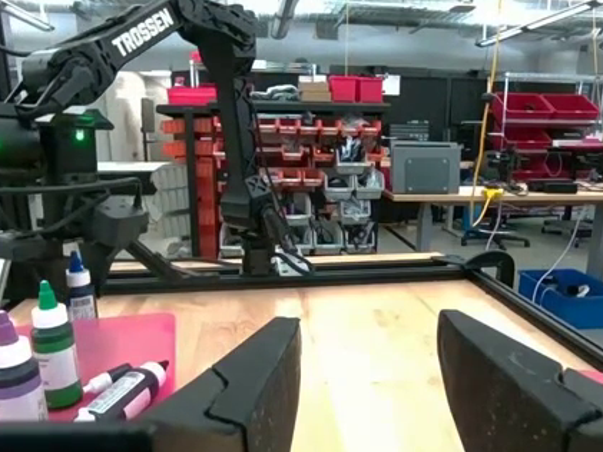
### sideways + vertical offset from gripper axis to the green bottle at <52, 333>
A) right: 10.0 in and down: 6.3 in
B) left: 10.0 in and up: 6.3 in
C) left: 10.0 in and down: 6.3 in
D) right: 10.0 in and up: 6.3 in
C)

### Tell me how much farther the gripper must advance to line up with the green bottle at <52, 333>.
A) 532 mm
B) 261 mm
B)

